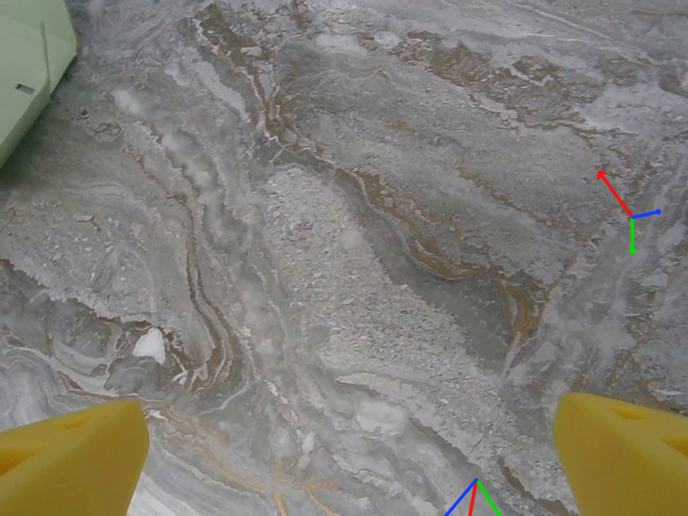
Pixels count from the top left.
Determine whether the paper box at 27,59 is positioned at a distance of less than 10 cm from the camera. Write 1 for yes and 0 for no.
0
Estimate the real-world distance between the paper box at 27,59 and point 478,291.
37.0 cm
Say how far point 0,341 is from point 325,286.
20.8 cm
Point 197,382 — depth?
22.3 cm
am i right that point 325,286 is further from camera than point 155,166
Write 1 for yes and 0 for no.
0
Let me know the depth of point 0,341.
25.6 cm
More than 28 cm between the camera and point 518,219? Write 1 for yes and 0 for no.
0
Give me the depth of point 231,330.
22.8 cm
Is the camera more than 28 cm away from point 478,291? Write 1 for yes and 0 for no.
0
